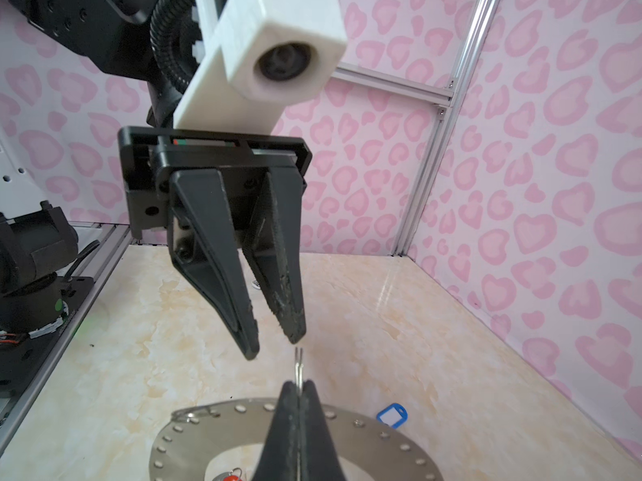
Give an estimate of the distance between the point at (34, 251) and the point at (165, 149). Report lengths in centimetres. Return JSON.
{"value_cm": 28.6}
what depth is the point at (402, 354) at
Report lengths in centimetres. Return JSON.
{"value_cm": 45.3}
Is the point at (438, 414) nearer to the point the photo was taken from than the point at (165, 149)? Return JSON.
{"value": false}
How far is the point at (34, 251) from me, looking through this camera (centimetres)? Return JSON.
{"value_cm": 26.7}
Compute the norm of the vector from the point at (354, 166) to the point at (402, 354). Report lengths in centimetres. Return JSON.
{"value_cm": 45.4}
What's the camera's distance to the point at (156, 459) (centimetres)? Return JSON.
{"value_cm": 11.1}
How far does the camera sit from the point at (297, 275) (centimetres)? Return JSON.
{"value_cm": 13.0}
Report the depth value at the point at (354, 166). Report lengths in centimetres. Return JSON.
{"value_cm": 73.4}
